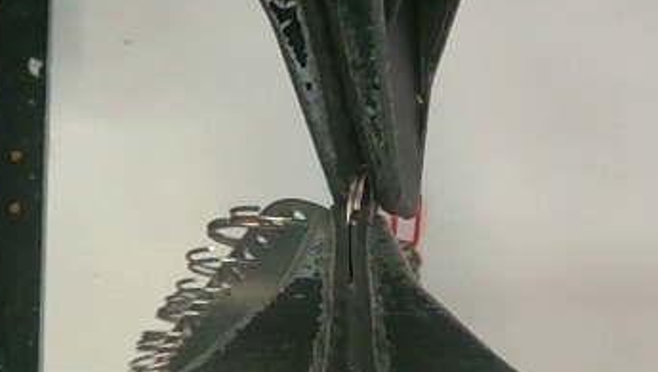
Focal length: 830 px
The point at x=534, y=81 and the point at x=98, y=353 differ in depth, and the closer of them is the point at x=98, y=353.
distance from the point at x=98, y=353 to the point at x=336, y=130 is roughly 362 millimeters
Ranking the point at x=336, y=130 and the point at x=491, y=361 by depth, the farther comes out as the point at x=336, y=130.
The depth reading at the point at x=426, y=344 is 88 millimeters.
